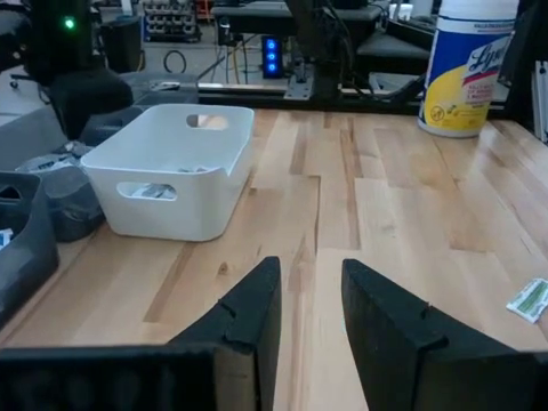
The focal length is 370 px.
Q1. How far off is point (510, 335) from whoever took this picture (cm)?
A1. 27.8 cm

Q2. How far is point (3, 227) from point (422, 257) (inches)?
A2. 15.8 in

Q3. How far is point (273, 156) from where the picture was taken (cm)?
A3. 53.9 cm

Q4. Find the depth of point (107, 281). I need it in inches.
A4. 12.9 in

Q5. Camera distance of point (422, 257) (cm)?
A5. 35.2 cm

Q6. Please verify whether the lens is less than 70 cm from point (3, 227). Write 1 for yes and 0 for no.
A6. 1

